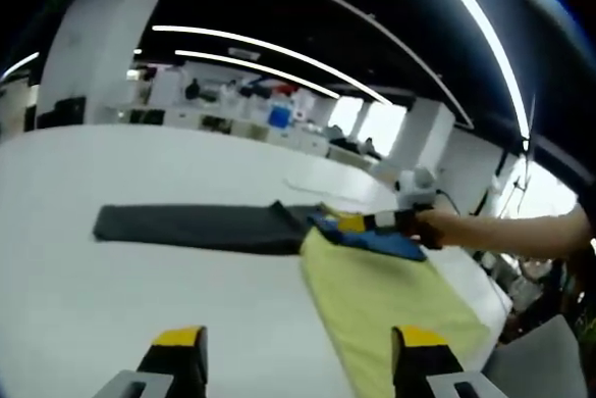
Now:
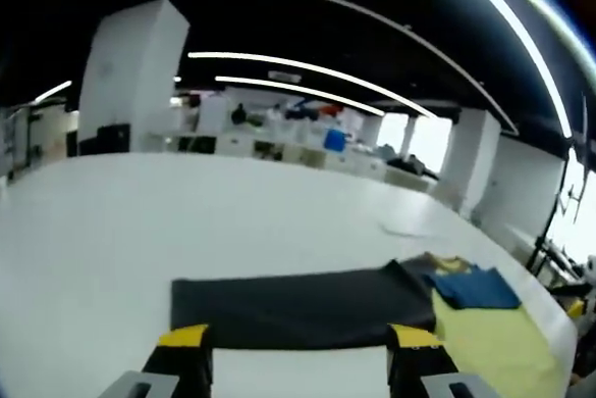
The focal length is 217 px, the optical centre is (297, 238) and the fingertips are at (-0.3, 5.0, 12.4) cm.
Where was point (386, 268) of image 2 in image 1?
[271, 207]
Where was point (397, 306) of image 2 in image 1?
[269, 230]
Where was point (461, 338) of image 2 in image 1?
[336, 267]
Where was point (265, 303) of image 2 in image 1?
[165, 219]
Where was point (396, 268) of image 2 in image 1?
[279, 207]
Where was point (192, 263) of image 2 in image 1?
[119, 197]
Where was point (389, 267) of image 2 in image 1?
[274, 206]
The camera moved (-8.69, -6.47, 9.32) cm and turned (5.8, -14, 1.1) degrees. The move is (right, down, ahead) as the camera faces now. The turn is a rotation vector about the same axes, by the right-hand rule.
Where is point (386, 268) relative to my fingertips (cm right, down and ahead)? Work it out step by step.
Match in image 1: (271, 207)
Lens distortion: too large to triangulate
Depth ≈ 32.8 cm
Right of the camera ≈ 14.4 cm
Down from the camera ≈ 4.9 cm
From the fingertips = (right, down, depth) − fingertips = (14.4, 4.9, 32.8) − (-0.3, 5.0, 12.4) = (14.7, -0.1, 20.4) cm
If I closed now, would that point be between the fingertips? no
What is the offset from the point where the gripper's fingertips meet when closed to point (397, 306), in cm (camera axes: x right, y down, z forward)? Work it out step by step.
Match in image 1: (269, 230)
Lens distortion: too large to triangulate
Depth ≈ 25.1 cm
Right of the camera ≈ 13.1 cm
Down from the camera ≈ 8.8 cm
From the fingertips = (right, down, depth) − fingertips = (13.1, 8.8, 25.1) − (-0.3, 5.0, 12.4) = (13.4, 3.8, 12.7) cm
If I closed now, would that point be between the fingertips? no
